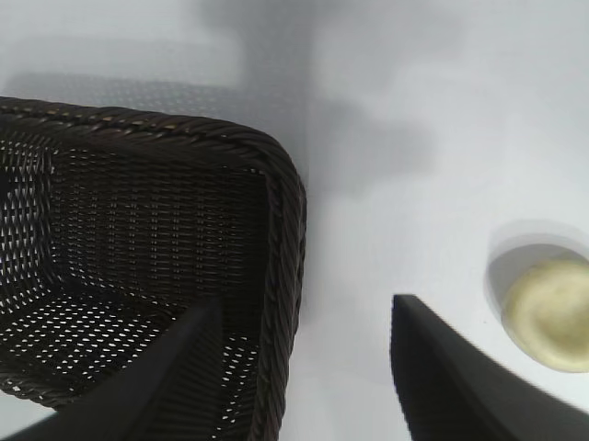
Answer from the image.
What's the distance from my viewpoint to the surface at (542, 50) (meters)? Roughly is fine.

0.27

What's the distance from my viewpoint to the surface at (550, 192) (meters)? Roughly is fine.

0.27

What's the distance from my viewpoint to the surface at (537, 292) (meters)? Roughly is fine.

0.26

What's the distance from my viewpoint to the surface at (201, 333) (meters)? Roughly is fine.

0.10

